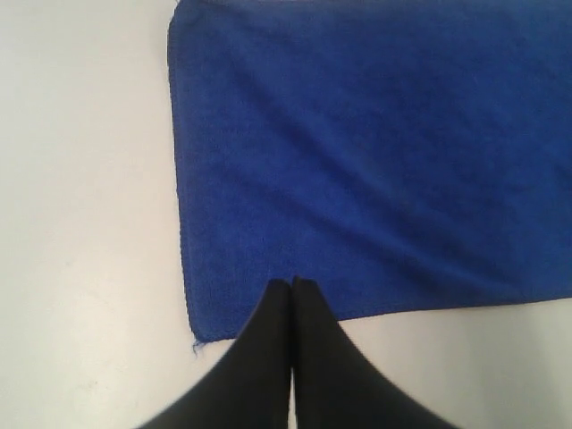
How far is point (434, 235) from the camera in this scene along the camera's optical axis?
1.071 ft

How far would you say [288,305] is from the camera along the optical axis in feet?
0.327

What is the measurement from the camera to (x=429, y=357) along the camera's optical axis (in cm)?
30.7

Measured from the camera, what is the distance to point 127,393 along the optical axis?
0.290m

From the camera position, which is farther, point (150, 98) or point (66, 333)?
point (150, 98)

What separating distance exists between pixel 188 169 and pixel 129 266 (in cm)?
8.3

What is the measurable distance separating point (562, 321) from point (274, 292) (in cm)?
30.3

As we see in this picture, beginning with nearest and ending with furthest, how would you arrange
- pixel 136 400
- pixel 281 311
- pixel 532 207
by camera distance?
pixel 281 311
pixel 136 400
pixel 532 207

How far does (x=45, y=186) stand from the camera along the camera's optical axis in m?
0.339

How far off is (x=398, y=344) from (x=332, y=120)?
174 millimetres

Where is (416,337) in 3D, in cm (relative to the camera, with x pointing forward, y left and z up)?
(31.2, -9.3, -10.1)

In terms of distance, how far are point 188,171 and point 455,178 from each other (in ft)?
0.679

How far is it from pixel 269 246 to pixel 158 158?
118mm

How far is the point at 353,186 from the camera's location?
1.090 ft

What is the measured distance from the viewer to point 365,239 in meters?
0.320

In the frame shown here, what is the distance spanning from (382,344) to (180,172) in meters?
0.193

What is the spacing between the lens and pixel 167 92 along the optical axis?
37.7cm

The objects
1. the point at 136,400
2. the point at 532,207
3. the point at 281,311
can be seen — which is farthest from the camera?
the point at 532,207

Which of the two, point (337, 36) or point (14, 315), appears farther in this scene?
point (337, 36)

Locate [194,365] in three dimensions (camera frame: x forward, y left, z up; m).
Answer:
(0.298, 0.061, -0.115)

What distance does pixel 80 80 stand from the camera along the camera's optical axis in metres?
0.375

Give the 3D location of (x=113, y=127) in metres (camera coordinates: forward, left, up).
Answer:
(0.361, 0.140, 0.055)

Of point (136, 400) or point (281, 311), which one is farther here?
point (136, 400)
